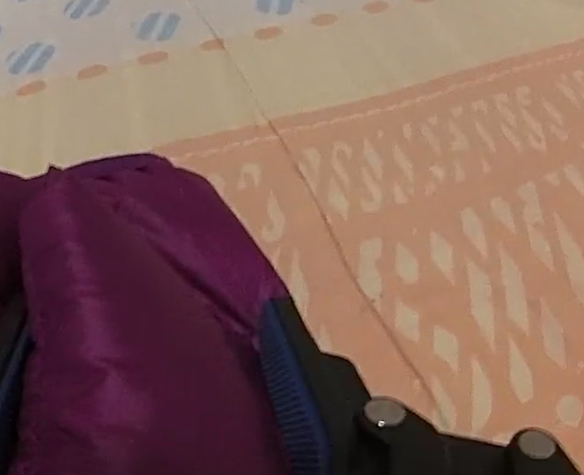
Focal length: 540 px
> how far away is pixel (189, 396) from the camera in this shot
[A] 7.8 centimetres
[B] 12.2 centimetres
[A]
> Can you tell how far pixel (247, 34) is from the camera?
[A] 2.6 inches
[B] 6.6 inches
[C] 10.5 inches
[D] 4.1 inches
[C]
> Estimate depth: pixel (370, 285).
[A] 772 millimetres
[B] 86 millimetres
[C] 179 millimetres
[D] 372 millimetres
[C]
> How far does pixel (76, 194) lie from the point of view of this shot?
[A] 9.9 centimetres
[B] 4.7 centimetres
[A]
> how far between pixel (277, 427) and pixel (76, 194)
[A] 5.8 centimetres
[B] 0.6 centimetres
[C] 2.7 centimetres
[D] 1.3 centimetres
[A]
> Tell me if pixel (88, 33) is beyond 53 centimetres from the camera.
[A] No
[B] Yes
[A]
